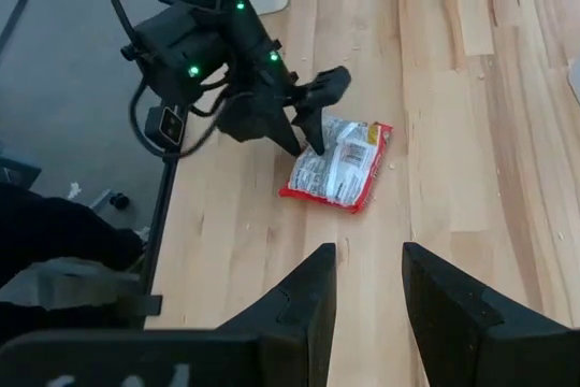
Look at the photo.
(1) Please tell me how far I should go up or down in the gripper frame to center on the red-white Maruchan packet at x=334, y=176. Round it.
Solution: Shift 3 in down.
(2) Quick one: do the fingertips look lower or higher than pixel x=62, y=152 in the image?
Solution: In the image, the fingertips appear lower than pixel x=62, y=152.
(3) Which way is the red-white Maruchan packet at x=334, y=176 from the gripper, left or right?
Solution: Going by the photo, left.
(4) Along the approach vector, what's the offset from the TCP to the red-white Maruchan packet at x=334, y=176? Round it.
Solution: The red-white Maruchan packet at x=334, y=176: 13 in.
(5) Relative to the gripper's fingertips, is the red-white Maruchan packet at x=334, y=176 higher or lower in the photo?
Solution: In the photo, the red-white Maruchan packet at x=334, y=176 appears higher than the gripper's fingertips.
